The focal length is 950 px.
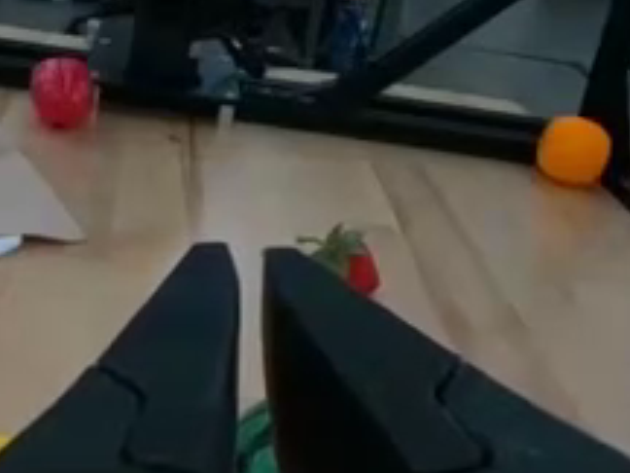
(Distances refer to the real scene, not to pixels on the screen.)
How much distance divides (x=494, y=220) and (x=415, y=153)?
12.2 cm

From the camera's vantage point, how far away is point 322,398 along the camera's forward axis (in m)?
0.084

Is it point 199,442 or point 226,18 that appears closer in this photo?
point 199,442

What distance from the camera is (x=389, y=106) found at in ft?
2.693

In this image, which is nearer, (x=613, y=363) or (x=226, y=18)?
(x=613, y=363)

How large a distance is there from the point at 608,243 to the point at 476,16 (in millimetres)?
211

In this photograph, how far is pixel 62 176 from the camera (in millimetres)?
599

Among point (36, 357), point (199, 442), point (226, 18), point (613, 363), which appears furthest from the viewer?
point (226, 18)

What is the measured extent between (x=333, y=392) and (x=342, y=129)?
0.721 m

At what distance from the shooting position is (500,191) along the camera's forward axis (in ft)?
2.452

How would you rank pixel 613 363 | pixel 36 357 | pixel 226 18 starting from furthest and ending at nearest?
pixel 226 18 → pixel 613 363 → pixel 36 357

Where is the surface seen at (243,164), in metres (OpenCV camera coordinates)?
(-0.053, -0.052, 0.683)

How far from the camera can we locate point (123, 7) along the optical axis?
748 mm

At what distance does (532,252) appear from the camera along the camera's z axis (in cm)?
64.6

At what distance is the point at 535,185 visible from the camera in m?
0.769

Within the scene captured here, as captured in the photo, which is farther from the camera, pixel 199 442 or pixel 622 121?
pixel 622 121

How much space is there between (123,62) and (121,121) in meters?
0.063

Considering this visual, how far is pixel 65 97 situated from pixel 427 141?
1.007ft

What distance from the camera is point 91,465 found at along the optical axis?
0.199ft

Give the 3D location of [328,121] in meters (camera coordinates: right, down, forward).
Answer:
(0.008, -0.096, 0.790)

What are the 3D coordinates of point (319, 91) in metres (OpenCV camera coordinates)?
(0.002, -0.122, 0.797)

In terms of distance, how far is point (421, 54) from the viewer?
2.583 ft

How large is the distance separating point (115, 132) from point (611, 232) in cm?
36.2
